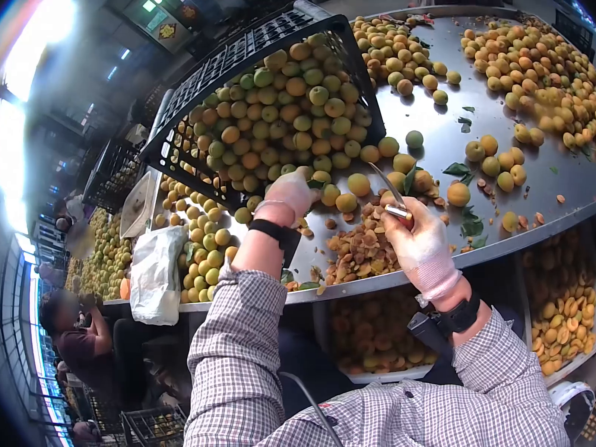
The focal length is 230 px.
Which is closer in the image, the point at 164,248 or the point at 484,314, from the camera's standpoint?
the point at 484,314

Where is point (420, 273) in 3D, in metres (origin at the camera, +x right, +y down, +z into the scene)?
(0.144, 0.058, 0.237)

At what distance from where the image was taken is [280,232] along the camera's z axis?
1.127ft

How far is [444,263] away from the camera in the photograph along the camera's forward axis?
224mm

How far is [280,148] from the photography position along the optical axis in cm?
55.4

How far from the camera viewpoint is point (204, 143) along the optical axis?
1.871 feet

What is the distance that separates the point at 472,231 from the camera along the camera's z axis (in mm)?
350

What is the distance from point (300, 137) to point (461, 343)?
1.654ft

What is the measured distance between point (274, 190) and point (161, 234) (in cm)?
49.6

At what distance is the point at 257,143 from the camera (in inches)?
22.31

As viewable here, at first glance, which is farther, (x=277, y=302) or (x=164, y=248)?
(x=164, y=248)

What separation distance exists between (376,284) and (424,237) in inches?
6.39

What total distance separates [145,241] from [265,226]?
561 millimetres

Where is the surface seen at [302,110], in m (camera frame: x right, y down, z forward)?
(0.008, -0.276, 0.512)

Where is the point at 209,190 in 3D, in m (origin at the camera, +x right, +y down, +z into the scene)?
(-0.235, -0.090, 0.575)

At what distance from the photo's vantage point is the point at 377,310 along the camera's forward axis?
1.747ft

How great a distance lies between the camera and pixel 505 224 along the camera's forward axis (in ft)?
1.038

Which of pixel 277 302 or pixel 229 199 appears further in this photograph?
pixel 229 199

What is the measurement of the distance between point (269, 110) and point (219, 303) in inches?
17.36

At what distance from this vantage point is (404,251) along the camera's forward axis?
25.0 centimetres

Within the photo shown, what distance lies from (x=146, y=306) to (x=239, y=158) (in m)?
0.508
